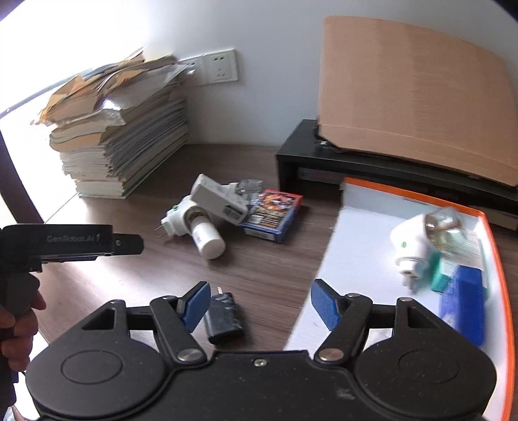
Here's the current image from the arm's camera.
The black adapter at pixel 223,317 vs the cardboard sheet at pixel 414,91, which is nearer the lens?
Should be the black adapter.
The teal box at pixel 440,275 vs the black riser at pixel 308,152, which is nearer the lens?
Should be the teal box.
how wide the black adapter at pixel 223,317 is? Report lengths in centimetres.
3.6 cm or so.
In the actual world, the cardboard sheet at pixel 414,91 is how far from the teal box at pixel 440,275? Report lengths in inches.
11.0 in or so.
